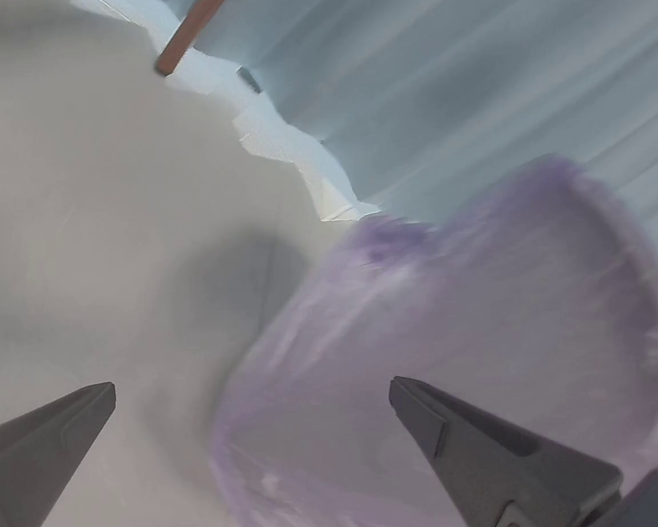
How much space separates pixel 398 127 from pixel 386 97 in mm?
59

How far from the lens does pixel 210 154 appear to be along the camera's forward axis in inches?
11.53

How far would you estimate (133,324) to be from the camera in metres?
0.154

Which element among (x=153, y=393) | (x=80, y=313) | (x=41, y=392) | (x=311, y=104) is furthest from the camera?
(x=311, y=104)

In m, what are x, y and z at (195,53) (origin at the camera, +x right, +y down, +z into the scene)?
(-0.193, -0.333, 0.363)

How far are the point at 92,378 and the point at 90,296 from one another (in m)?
0.048

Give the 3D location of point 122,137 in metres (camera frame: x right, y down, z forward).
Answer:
(-0.168, -0.107, 0.193)

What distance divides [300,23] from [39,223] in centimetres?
44.6

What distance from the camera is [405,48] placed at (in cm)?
39.4

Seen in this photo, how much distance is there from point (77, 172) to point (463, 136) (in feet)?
1.705

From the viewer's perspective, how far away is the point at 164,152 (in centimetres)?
23.1

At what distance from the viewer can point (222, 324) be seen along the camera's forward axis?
22.2 centimetres

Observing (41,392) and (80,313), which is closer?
(41,392)

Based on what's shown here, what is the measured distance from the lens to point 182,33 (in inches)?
9.92

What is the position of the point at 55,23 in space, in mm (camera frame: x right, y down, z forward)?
(-254, -243, 151)

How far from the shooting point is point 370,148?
518 mm

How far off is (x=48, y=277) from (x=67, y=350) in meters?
0.043

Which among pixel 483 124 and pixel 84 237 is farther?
pixel 483 124

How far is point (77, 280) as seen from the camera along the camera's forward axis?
129mm

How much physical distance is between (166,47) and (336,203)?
14.98 inches

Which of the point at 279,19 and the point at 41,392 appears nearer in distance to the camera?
the point at 41,392

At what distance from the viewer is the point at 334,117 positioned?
496mm

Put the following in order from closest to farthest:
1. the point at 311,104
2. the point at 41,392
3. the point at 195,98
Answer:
the point at 41,392 → the point at 195,98 → the point at 311,104
